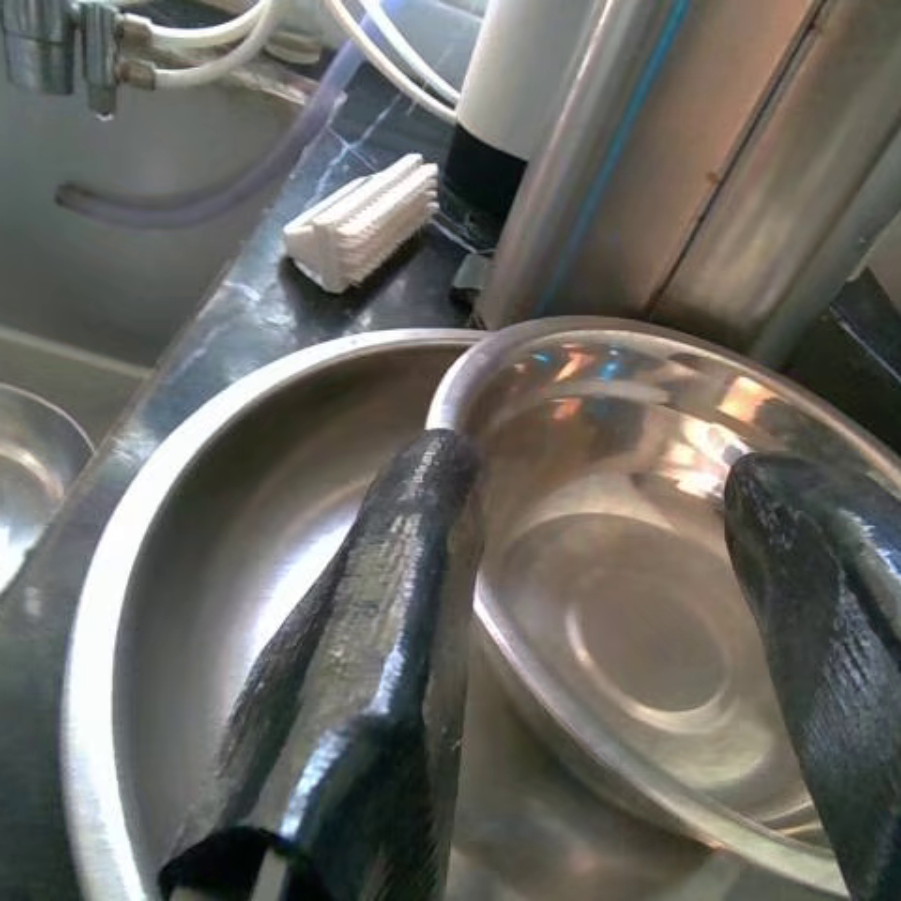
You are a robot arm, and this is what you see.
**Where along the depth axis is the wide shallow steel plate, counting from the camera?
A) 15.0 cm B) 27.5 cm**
A)

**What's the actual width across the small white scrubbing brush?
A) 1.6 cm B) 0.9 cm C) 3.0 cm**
C)

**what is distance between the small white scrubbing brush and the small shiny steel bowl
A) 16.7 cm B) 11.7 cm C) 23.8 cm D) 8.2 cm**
A)

